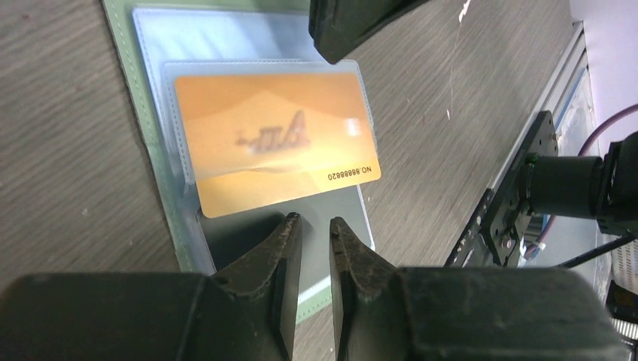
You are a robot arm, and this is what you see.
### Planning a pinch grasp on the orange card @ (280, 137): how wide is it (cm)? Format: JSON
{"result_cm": 5.6}

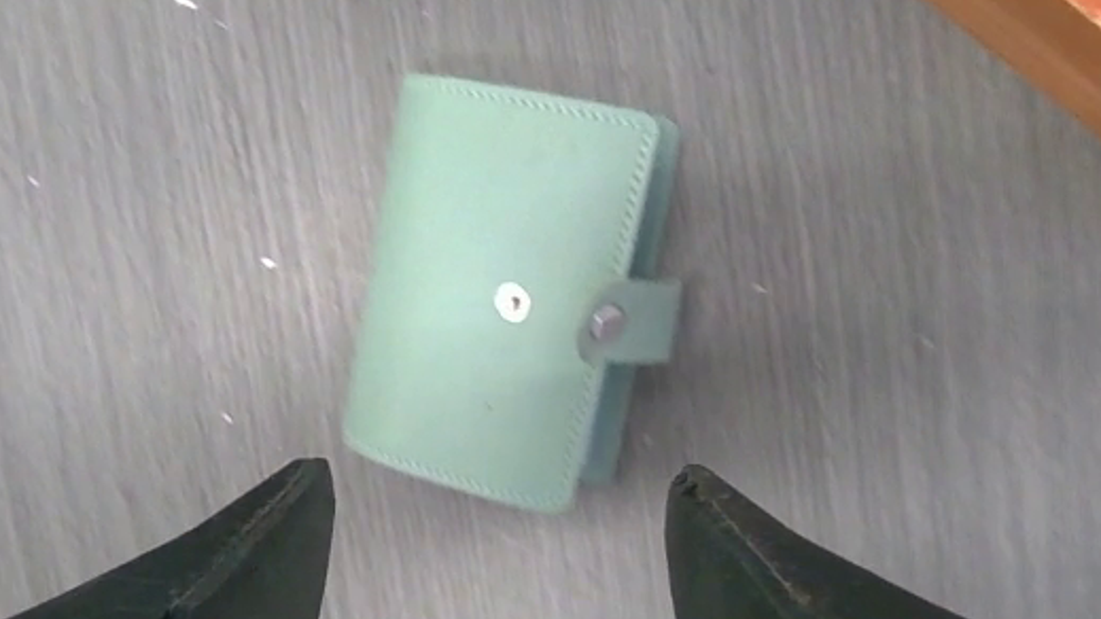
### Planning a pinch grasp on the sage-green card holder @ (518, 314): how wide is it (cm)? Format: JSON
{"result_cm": 8.3}

